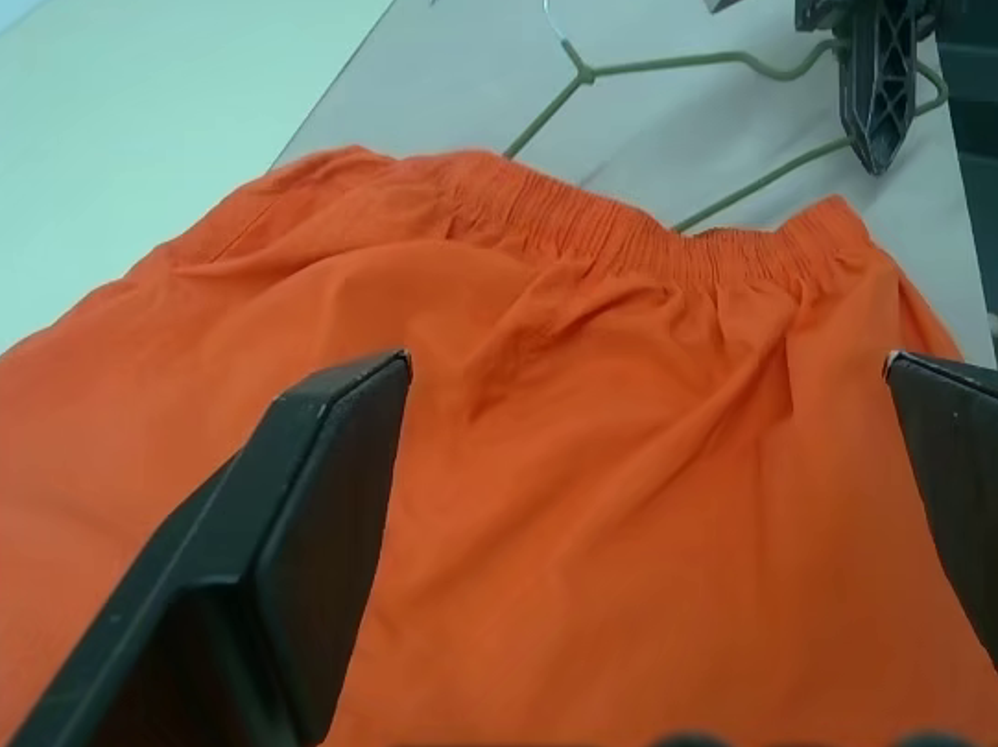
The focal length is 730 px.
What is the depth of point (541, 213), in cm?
33.1
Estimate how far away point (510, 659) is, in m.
0.226
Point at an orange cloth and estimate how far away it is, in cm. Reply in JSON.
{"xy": [657, 532], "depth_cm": 24.5}
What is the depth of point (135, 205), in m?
0.442
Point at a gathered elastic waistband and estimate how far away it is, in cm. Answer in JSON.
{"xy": [558, 216], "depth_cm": 32.9}
